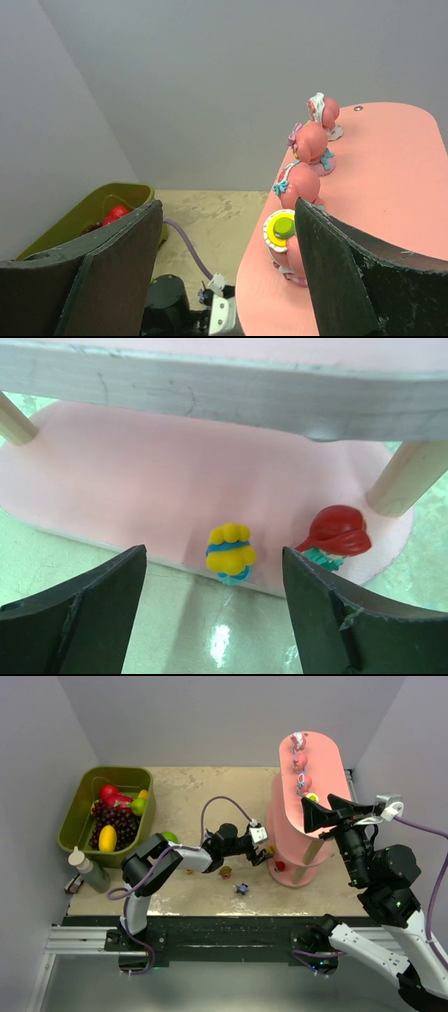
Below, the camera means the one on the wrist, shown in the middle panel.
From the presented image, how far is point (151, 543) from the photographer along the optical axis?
0.214 m

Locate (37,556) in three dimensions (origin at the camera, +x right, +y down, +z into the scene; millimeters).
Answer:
(-176, 45, 248)

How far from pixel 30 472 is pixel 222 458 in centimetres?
18.8

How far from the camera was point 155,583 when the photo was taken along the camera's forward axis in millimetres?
227

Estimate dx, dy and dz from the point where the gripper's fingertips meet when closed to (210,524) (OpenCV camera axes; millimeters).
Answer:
(-6, -12, 69)

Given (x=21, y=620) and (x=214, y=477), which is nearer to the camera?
(x=21, y=620)

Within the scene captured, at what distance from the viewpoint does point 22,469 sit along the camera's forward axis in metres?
0.266

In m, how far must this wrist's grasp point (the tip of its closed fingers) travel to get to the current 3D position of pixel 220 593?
0.083

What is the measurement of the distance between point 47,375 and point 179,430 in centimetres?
21.2

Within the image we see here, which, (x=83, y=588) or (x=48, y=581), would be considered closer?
(x=83, y=588)

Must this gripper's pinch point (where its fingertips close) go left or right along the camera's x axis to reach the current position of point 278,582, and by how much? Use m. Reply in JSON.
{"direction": "right", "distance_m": 0.043}

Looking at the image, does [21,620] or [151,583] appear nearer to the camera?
[21,620]

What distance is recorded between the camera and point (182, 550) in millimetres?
208

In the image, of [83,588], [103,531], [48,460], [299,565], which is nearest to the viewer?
[83,588]

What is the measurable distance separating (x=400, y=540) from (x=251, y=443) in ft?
0.477

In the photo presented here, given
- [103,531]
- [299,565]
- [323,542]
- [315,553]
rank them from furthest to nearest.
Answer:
1. [103,531]
2. [315,553]
3. [323,542]
4. [299,565]

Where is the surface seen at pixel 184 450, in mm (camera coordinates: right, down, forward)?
(-42, -55, 258)

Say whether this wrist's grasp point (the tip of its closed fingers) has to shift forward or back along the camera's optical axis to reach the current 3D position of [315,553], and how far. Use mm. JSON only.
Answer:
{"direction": "forward", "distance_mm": 38}

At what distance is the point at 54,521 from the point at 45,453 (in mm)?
86

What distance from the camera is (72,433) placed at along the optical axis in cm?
28.3

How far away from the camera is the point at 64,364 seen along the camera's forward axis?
0.060m

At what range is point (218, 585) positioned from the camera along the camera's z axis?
0.727 ft

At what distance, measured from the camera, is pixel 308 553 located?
0.625 ft

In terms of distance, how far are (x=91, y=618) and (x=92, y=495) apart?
0.587 feet

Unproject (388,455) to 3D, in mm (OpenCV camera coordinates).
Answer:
(138, -46, 234)

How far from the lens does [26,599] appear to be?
0.080 metres

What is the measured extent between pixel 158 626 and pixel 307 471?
174 mm
